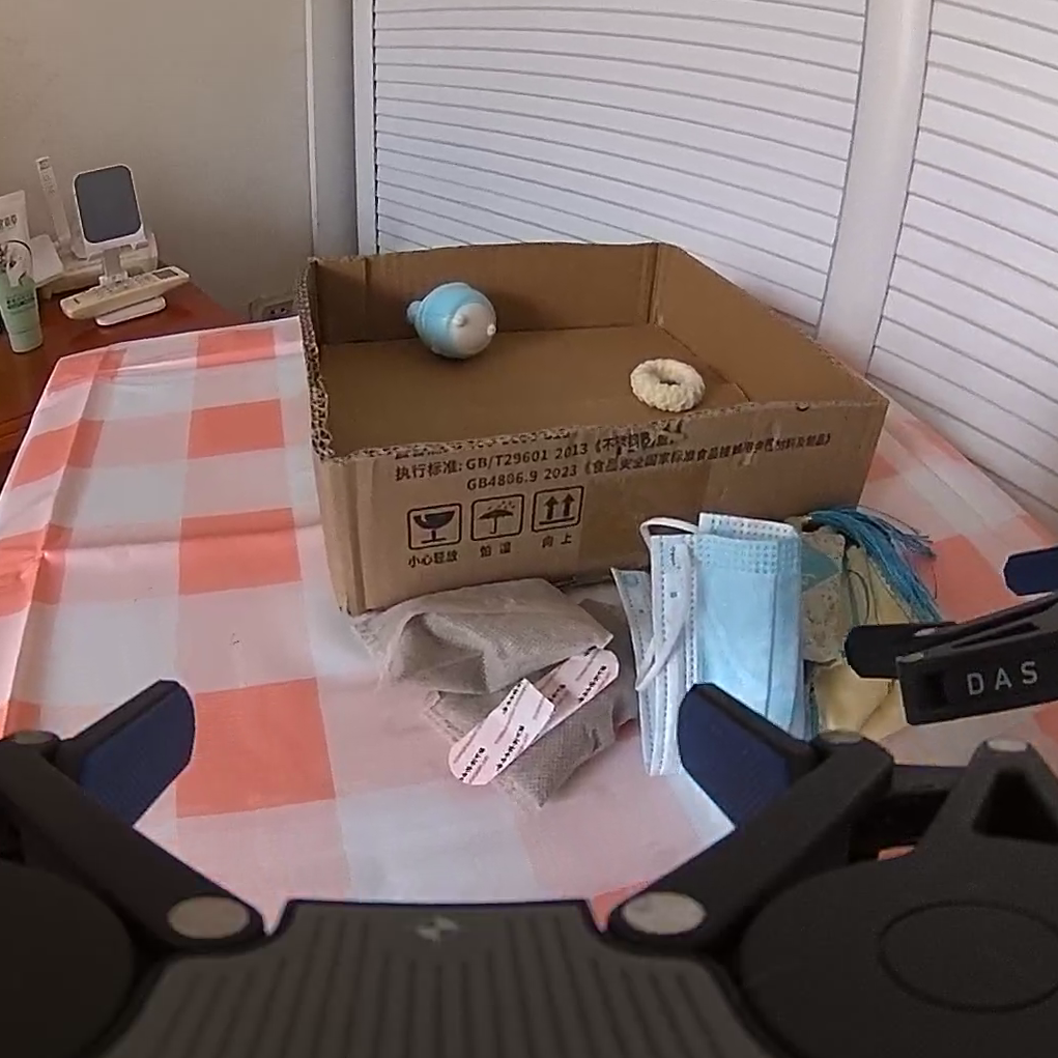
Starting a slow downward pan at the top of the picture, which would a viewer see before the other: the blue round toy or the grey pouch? the blue round toy
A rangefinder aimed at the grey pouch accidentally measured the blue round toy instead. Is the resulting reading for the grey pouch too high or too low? too high
